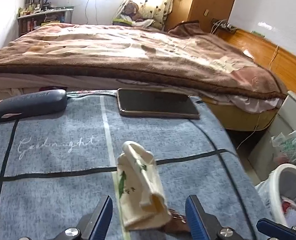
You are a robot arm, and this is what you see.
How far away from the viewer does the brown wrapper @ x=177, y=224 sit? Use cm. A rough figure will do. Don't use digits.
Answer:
fifteen centimetres
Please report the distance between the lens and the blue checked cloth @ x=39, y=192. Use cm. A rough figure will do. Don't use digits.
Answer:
fifteen centimetres
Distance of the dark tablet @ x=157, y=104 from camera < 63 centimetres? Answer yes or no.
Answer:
yes
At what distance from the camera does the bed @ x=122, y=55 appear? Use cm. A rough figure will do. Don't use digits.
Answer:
seventy-seven centimetres
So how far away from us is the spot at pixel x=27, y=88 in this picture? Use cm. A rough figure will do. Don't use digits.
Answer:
forty-nine centimetres
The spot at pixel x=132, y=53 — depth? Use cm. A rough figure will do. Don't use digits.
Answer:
eighty-three centimetres
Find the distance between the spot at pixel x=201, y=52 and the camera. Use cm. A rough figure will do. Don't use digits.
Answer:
one hundred thirty-four centimetres
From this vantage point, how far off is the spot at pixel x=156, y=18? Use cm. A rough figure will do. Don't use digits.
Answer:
two hundred thirty-three centimetres
